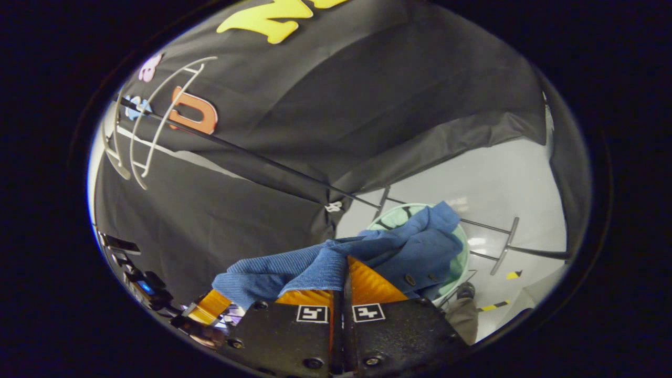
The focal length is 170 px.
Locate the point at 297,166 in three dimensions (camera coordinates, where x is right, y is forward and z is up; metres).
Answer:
(-0.218, 0.885, 0.165)

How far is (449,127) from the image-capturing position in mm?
680

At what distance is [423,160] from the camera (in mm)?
850

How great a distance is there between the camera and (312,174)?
98.4 cm

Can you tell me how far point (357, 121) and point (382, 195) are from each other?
56.1 centimetres

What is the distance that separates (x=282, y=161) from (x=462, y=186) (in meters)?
0.95

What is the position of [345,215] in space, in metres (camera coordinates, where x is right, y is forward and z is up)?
(0.056, 1.136, -0.175)

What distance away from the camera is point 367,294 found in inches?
3.32

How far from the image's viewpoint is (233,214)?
79.2cm

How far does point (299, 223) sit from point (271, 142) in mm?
702

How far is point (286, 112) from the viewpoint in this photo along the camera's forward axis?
0.54 meters

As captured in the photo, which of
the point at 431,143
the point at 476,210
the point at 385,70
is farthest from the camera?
the point at 431,143

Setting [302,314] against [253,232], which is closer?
[302,314]

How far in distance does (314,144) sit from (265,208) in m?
0.51

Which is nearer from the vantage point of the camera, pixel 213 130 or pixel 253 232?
pixel 213 130

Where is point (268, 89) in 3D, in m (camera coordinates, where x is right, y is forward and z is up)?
(-0.233, 0.429, 0.396)

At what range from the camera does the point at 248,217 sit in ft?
2.85

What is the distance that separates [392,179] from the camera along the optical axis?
98.7cm

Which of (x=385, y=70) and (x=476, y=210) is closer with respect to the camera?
(x=385, y=70)

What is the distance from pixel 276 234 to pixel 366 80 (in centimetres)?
113.2

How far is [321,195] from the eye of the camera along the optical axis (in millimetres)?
1043

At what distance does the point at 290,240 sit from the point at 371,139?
0.98m

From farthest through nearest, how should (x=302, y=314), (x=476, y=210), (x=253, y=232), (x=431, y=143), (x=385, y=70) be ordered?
1. (x=253, y=232)
2. (x=431, y=143)
3. (x=476, y=210)
4. (x=385, y=70)
5. (x=302, y=314)
